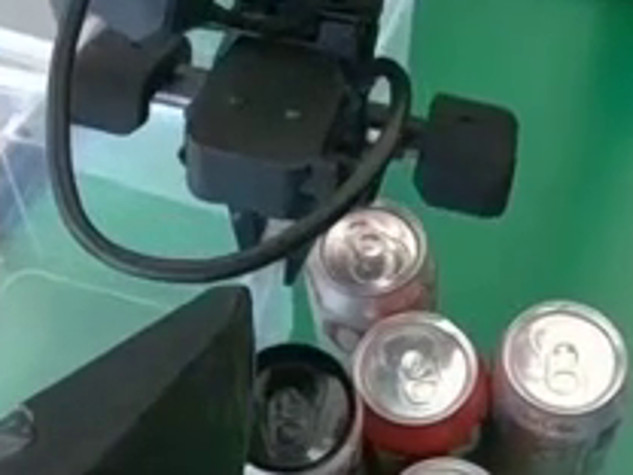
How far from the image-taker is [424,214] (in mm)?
631

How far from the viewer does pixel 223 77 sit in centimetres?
35.2

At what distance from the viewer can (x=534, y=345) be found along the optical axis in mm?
434

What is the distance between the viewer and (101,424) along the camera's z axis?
0.245 feet

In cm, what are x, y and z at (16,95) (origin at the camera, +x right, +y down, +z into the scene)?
(-16.0, -7.7, 54.2)

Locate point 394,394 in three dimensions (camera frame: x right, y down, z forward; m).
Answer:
(0.034, 0.066, 0.424)

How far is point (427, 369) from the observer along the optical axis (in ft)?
1.405

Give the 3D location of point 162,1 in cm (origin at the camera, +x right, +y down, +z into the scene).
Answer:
(-4.6, -7.2, 30.2)

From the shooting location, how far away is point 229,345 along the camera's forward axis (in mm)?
95

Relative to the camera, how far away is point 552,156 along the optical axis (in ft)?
2.120

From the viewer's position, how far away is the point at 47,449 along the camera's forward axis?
7.1 centimetres

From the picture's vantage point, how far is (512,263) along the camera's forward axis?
1.986 ft
